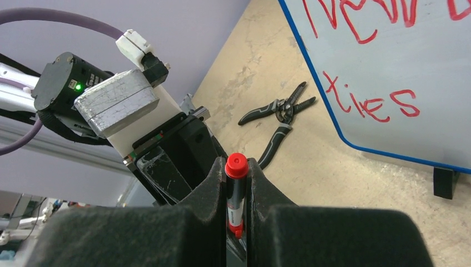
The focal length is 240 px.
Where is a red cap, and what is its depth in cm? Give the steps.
Location: (236, 164)
Edges: (225, 166), (247, 166)
Apparent span = 247 - 225 = 22 px
True span ~ 1.0 cm
Depth = focal length * true span / apparent span = 240 * 1.0 / 22 = 10.9 cm
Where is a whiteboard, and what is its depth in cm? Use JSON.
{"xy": [385, 47], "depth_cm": 17.1}
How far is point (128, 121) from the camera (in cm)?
14.7
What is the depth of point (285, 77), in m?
0.447
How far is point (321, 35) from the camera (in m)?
0.201
